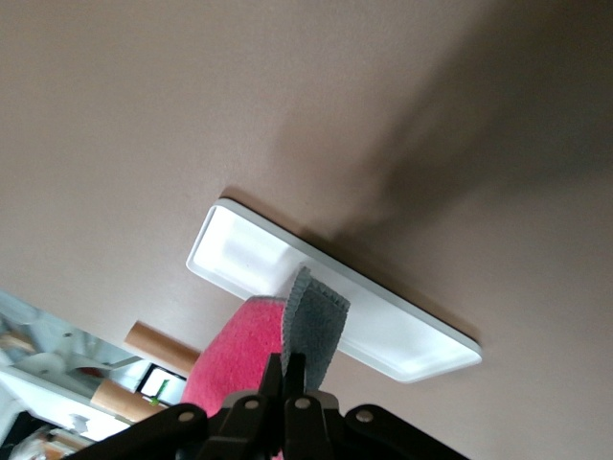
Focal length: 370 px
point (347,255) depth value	25.7 cm
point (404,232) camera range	22.5 cm
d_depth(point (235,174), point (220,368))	4.8 cm
